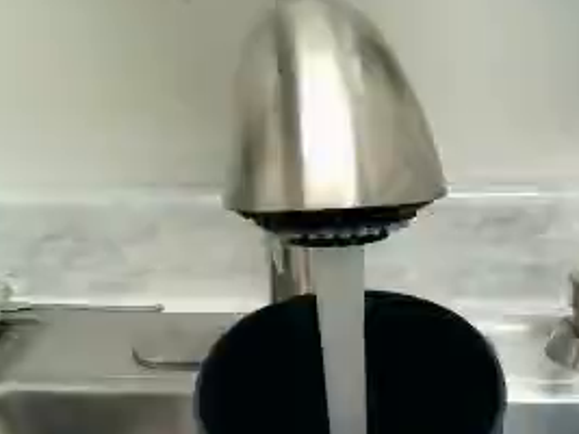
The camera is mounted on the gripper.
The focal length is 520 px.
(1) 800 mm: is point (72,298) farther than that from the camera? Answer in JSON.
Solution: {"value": false}
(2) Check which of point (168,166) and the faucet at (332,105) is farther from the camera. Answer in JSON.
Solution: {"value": "point (168,166)"}
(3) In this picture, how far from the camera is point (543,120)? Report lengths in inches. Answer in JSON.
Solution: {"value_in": 16}
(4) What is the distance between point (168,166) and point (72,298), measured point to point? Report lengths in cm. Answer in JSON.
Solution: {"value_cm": 15}
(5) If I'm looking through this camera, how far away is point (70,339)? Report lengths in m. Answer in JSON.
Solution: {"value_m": 0.42}
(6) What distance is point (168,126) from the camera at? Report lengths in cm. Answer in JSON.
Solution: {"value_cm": 45}
